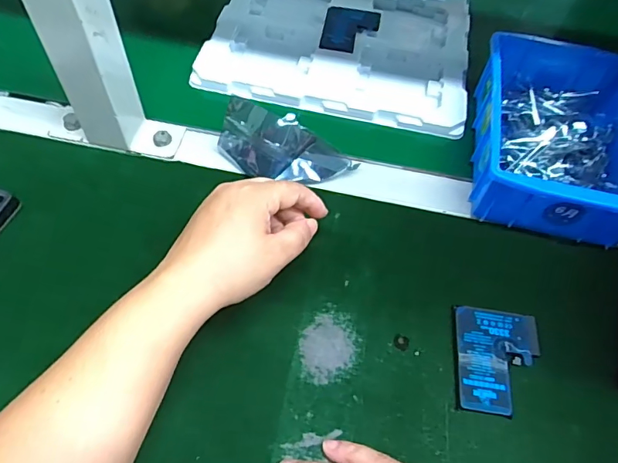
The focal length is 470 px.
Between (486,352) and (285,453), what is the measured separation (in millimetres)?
157

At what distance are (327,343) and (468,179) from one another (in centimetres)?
21.2

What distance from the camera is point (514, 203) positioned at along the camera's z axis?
1.235 feet

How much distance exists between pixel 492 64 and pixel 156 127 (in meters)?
0.321

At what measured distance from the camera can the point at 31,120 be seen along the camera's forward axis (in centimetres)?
43.6

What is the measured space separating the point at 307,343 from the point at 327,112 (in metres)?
0.241

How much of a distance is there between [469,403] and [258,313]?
6.16 inches

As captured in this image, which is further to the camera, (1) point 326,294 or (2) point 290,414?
(1) point 326,294

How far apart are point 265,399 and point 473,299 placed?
0.175m

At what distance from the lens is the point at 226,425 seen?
29.9cm

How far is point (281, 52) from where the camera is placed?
50.8 centimetres

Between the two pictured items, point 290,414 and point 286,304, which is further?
point 286,304

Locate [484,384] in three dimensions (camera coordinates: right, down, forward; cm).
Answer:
(12.1, 10.6, 32.3)

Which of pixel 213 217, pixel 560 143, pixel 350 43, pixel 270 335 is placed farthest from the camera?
pixel 350 43

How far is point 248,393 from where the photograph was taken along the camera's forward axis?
31.0cm

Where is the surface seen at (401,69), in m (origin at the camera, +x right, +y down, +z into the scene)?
(0.100, -0.177, 0.510)

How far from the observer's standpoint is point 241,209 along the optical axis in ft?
0.942

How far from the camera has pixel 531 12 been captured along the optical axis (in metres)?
0.592

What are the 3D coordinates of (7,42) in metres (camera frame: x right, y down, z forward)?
(-0.352, -0.220, 0.541)

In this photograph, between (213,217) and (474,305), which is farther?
(474,305)

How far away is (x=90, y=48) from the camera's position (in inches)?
13.01

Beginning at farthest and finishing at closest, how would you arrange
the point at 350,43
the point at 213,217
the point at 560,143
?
the point at 350,43
the point at 560,143
the point at 213,217

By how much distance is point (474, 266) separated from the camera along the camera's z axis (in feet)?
1.268
